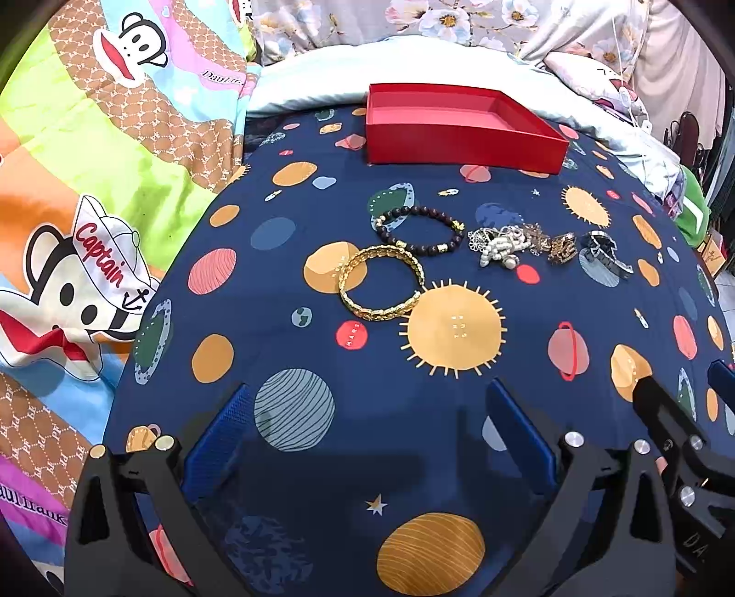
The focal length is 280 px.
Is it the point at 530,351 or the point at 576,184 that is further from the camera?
the point at 576,184

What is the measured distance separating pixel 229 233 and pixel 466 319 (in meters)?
0.22

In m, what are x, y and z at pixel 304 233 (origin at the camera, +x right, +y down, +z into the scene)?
(-0.053, -0.054, 0.229)

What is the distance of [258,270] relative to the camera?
20.9cm

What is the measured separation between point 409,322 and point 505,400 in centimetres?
9.0

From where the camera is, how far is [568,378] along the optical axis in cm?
14.1

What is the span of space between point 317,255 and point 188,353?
0.405 feet

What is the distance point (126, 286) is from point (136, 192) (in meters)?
0.12

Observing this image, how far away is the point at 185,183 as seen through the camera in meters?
0.31

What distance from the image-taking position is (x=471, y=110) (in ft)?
1.33

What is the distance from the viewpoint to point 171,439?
6.4 cm

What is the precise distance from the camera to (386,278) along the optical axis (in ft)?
0.64

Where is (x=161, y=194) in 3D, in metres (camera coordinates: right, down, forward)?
(-0.268, -0.136, 0.278)

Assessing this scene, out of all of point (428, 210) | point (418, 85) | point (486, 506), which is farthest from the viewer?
point (418, 85)

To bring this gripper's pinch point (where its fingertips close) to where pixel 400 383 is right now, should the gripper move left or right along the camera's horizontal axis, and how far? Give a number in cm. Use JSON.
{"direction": "right", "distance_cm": 1.9}

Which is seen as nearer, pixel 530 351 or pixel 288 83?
pixel 530 351

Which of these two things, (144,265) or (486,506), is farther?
(144,265)

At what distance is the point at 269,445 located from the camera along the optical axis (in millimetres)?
134

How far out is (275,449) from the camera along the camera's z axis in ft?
0.44

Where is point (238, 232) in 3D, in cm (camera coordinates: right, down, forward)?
(-12.0, -6.3, 24.0)

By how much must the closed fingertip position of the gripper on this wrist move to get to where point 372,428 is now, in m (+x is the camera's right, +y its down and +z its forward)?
(0.003, 0.034, 0.008)

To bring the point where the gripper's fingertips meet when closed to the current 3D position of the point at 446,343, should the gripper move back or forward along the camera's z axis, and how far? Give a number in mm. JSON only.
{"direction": "forward", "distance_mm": 34}

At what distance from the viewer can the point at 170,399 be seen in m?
0.15

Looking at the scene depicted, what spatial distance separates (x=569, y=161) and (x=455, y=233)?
0.29m

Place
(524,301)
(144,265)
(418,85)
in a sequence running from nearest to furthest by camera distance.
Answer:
1. (524,301)
2. (144,265)
3. (418,85)

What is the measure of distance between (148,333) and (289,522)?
18.2 centimetres

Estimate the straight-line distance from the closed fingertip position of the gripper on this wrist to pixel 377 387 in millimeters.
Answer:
27
